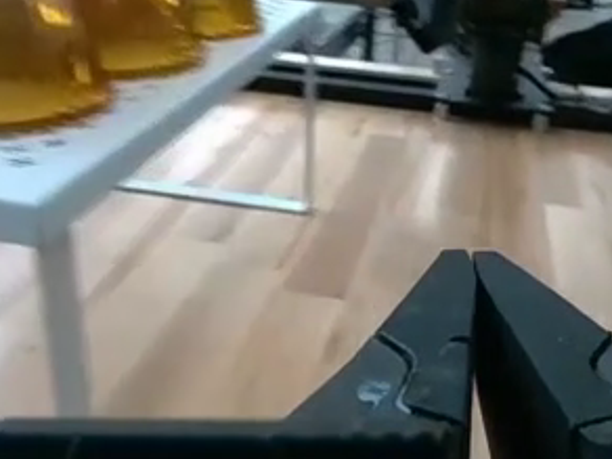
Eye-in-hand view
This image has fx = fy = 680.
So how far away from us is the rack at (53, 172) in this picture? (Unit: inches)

7.9 inches

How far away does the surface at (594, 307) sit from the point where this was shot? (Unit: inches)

15.5 inches

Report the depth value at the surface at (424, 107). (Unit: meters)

0.686 meters

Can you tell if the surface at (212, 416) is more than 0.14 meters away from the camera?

yes

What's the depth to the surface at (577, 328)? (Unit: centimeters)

7.4 centimeters

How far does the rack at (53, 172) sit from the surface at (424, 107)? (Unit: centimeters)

53.3 centimeters

